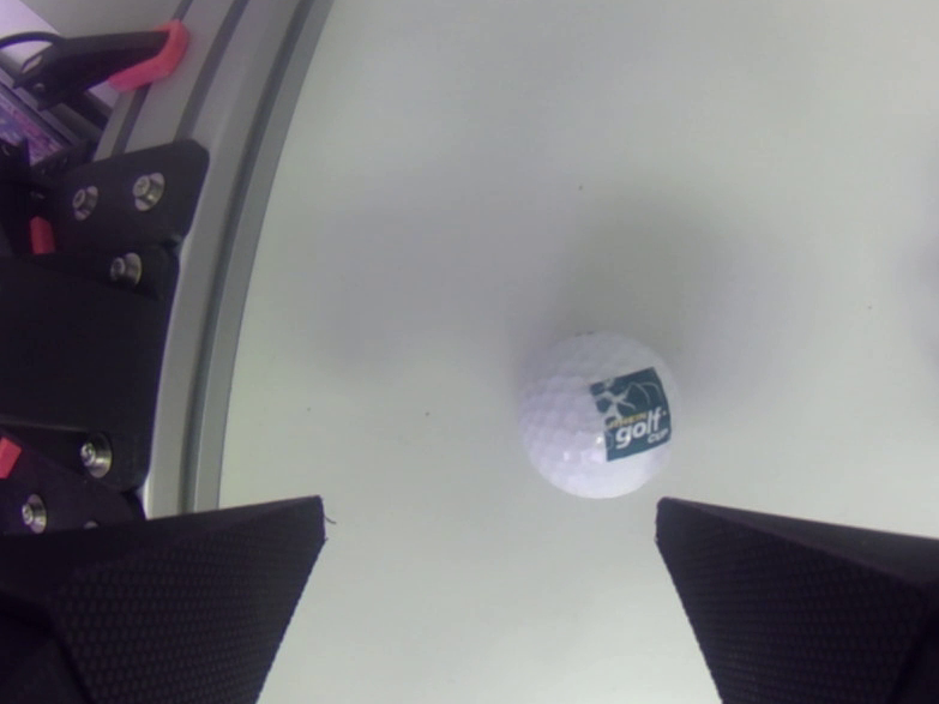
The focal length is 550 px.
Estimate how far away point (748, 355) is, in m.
0.159
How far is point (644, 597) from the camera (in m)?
0.153
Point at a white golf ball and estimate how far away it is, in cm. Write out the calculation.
Location: (595, 407)
Edges: (593, 497), (599, 332)
Size in the image = √((599 − 593)² + (497 − 332)²) = 165 px
Real size ≈ 4.0 cm
Depth = focal length × real size ÷ size in the image = 550 × 4.0 ÷ 165 = 13.3 cm
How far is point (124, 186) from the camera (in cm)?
15.6
